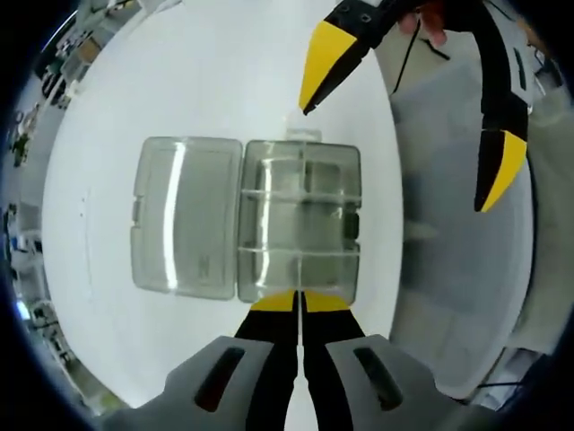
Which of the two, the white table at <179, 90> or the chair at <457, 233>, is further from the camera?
Farther: the white table
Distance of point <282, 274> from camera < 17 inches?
Yep
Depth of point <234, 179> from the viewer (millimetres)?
It's 187 millimetres away.
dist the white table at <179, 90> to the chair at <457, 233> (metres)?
I get 0.479 metres.
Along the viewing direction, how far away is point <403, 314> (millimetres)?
It's roughly 217 millimetres from the lens.
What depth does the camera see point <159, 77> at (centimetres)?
I'd say 24.0 centimetres.
